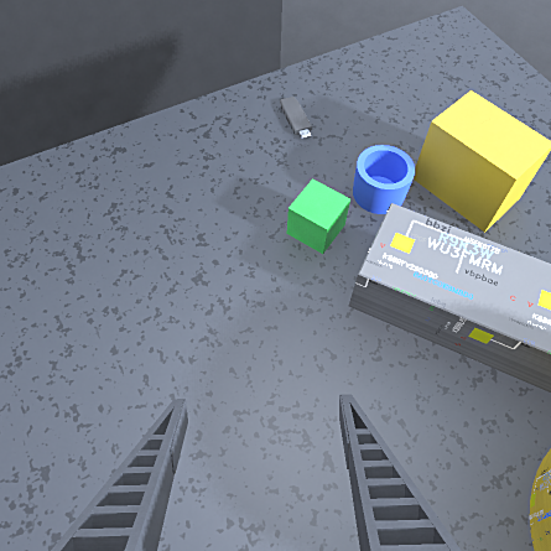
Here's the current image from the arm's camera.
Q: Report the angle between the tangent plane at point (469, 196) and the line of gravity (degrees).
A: 0
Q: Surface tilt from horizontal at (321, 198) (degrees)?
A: 0
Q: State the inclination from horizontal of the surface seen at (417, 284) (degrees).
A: 0
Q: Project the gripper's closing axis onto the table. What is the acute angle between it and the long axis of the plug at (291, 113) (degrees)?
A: 71
